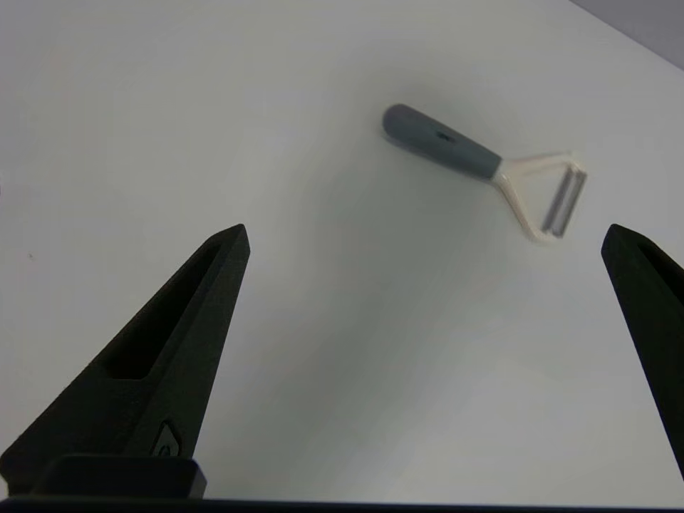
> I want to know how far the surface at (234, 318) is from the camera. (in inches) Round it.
It's about 14 in away.
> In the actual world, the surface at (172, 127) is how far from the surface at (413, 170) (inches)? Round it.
My estimate is 8 in.
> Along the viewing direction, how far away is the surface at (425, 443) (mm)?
338 mm from the camera.
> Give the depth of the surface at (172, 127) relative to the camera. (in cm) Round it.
It's 39 cm away.
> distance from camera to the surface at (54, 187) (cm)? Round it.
The camera is 38 cm from the surface at (54, 187).
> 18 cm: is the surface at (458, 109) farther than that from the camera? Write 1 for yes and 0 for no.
1
